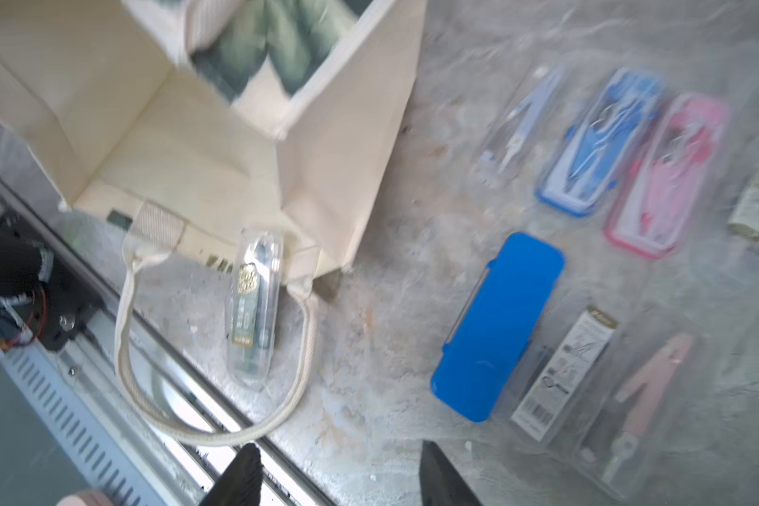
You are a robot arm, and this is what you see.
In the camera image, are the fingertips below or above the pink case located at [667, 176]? below
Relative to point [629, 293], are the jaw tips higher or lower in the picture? lower
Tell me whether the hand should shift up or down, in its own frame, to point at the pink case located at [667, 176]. up
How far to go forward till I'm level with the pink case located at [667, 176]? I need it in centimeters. 22.9
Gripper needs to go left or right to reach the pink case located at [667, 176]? right
